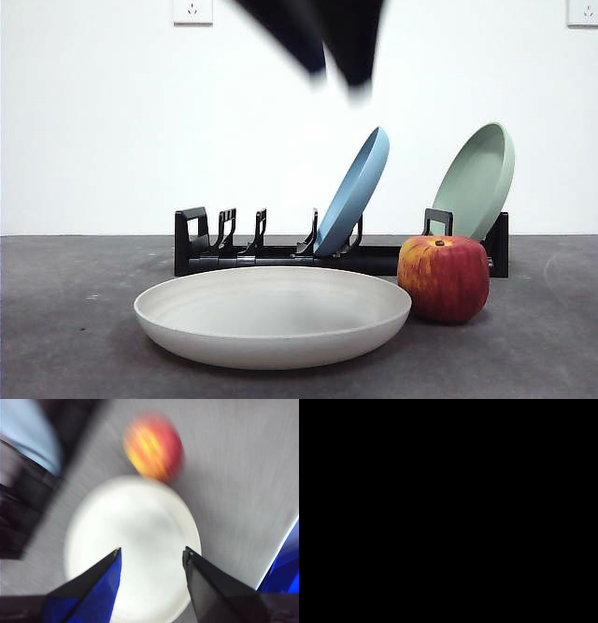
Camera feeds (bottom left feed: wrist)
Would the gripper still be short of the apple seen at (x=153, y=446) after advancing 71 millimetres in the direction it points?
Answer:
Yes
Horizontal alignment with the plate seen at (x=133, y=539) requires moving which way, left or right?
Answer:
Left
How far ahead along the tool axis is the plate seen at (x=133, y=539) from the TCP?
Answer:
About 16.5 centimetres
